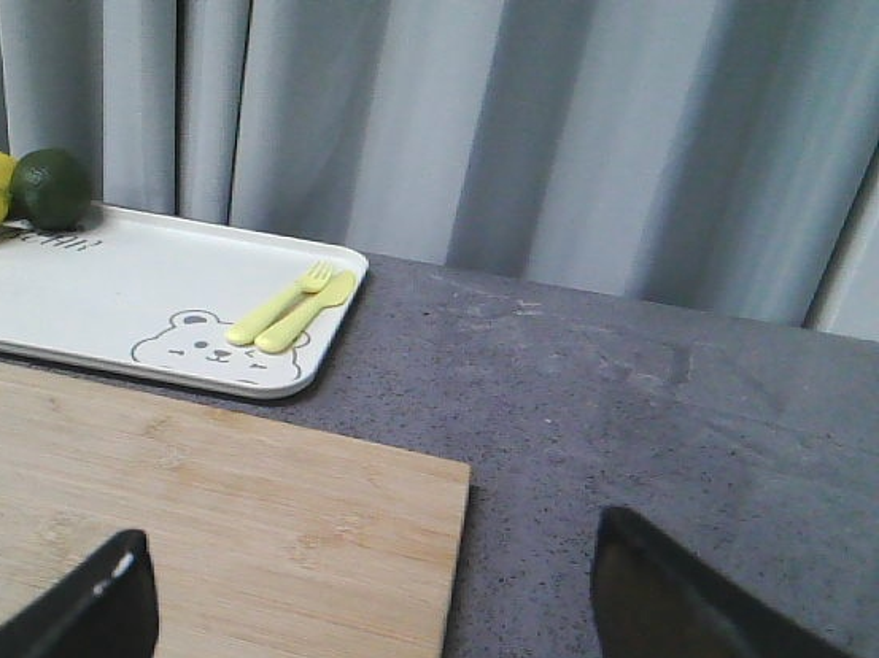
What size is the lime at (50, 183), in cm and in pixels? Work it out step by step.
Physical span ≈ 6.9 cm
Edge pixels: (50, 148), (50, 229)
Span in the image = 229 − 148 = 81 px
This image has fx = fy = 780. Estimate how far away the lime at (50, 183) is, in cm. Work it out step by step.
Distance = focal length × physical span / span in the image = 780 × 6.9 / 81 = 66.4 cm
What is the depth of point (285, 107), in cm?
72.3
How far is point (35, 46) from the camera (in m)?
0.741
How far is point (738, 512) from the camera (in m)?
0.448
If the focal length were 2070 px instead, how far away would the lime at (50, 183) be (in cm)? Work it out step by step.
Distance = focal length × physical span / span in the image = 2070 × 6.9 / 81 = 176.3 cm
